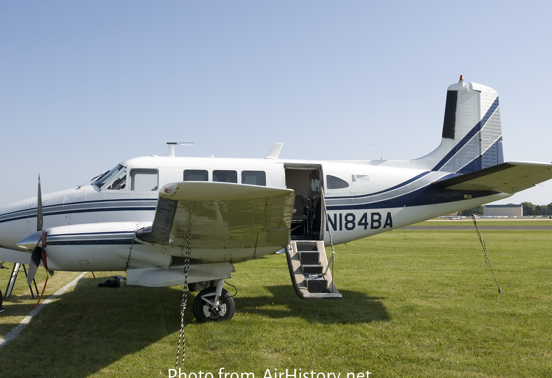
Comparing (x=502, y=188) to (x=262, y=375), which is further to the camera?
(x=502, y=188)

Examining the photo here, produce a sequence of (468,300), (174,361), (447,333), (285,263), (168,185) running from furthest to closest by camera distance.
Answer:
1. (285,263)
2. (468,300)
3. (447,333)
4. (174,361)
5. (168,185)

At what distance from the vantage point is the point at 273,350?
5.59 m

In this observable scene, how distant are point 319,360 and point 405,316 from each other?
274 cm

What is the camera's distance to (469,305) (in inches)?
319

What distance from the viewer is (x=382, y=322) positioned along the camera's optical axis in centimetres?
696

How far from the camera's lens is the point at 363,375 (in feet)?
15.7

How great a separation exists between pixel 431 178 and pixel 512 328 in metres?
3.64

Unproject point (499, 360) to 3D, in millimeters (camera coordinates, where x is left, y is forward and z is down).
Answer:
(-2936, 5227, 2264)

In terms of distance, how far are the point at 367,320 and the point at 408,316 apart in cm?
82

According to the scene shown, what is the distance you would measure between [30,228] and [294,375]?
5897 millimetres

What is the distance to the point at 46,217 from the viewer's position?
755 centimetres

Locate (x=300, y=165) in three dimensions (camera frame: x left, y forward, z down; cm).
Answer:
(-52, 838, -49)

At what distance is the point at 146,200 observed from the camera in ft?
24.9

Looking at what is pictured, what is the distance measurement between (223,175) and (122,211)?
2.04 m

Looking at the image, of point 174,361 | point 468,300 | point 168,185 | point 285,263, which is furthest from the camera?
point 285,263

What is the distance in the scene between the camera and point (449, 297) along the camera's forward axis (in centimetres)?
882

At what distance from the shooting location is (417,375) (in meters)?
4.76

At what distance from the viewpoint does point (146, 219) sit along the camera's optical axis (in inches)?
295

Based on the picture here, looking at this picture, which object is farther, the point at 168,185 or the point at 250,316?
the point at 250,316

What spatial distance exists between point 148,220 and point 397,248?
1516 centimetres

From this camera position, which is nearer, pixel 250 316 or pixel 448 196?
pixel 250 316

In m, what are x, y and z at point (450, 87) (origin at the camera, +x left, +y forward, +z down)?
(-4.22, 9.70, -2.44)
